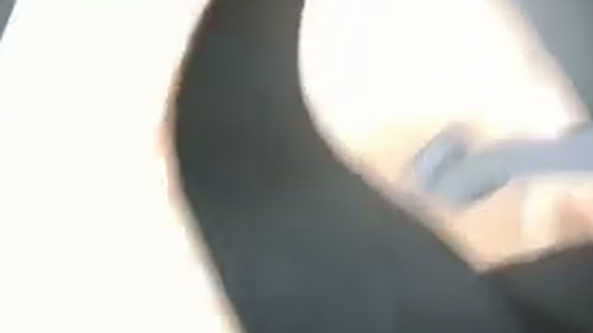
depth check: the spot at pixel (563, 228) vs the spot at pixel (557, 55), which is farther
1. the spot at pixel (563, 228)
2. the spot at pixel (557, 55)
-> 1
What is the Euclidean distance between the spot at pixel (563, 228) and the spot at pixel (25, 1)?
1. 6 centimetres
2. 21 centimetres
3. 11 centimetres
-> 2
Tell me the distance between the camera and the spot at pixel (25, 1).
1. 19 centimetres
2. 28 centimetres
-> 2
